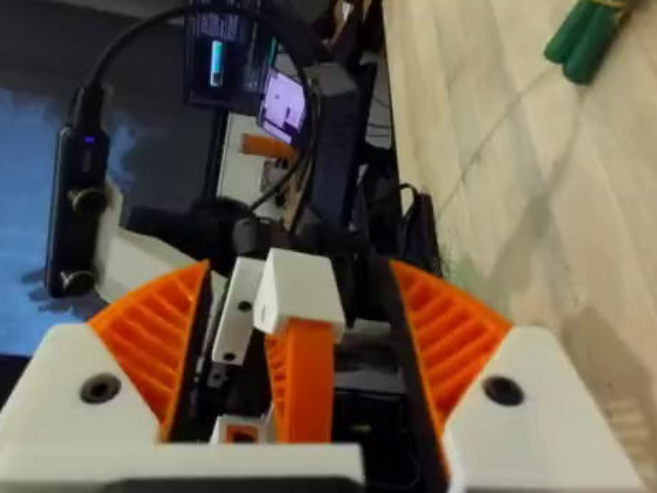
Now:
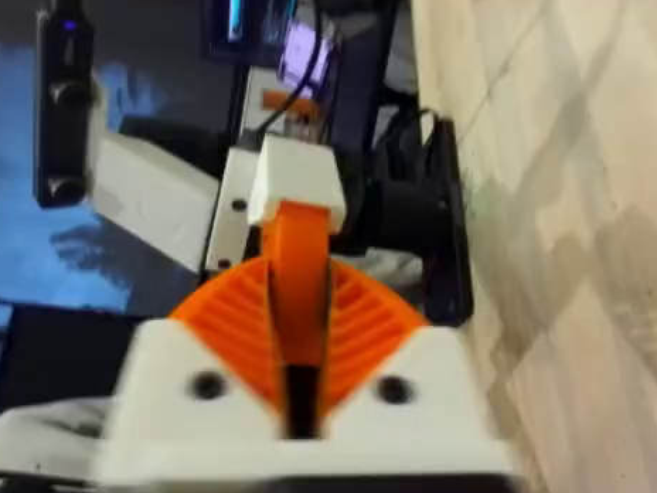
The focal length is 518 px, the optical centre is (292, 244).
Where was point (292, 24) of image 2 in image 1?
[271, 72]
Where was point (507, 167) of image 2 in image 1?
[481, 250]
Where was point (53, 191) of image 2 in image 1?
[65, 284]
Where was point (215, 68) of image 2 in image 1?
[195, 111]
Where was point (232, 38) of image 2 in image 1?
[213, 86]
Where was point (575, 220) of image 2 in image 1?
[544, 309]
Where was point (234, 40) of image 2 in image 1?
[215, 87]
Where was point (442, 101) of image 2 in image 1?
[420, 175]
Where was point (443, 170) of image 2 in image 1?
[423, 241]
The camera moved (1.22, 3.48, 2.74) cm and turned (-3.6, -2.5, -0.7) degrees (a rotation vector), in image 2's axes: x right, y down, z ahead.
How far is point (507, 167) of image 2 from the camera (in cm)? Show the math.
In image 1: (481, 250)
Lens distortion: small
Without the rotation = (481, 250) rotated by (3.6, 2.5, 0.7) degrees = (507, 220)
Parallax in y = 220 - 167 = 53 px
Pixels from centre = 220 - 244 = -24 px
Depth = (focal length · move down - pixels from centre · move ahead) / parallax = (518 · 3.48 - (-24) · 2.74) / 53 = (1802.64 - (-65.76)) / 53 = 1868.4 / 53 = 35.3 cm
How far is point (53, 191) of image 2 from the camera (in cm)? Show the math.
In image 1: (65, 284)
Lens distortion: small
Without the rotation = (65, 284) rotated by (3.6, 2.5, 0.7) degrees = (92, 248)
Parallax in y = 248 - 191 = 57 px
Pixels from centre = 248 - 244 = 4 px
Depth = (focal length · move down - pixels from centre · move ahead) / parallax = (518 · 3.48 - 4 · 2.74) / 57 = (1802.64 - 10.96) / 57 = 1791.68 / 57 = 31.4 cm
